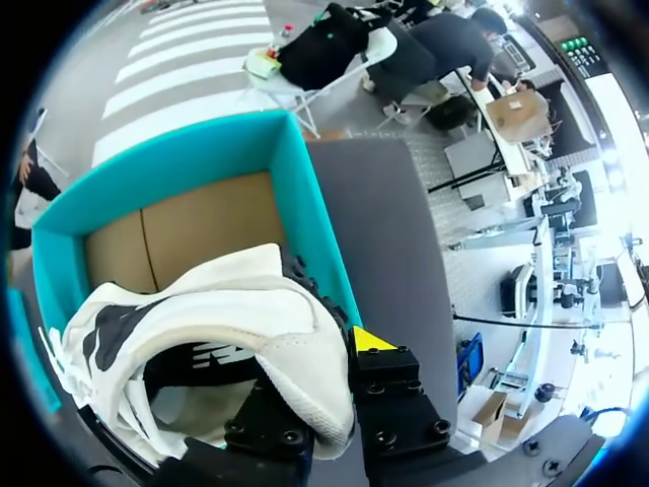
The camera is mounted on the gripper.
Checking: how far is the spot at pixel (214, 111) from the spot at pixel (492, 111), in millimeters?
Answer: Estimated: 1690 millimeters.
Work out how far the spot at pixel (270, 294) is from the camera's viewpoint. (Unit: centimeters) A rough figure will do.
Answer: 8 centimeters.
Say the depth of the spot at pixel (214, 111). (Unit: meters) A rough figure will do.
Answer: It's about 0.91 meters away.
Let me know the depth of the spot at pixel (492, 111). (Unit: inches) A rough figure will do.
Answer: 33 inches or so.
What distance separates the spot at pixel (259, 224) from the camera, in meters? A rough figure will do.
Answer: Somewhere near 0.28 meters.
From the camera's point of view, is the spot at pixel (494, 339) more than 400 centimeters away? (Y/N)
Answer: N.
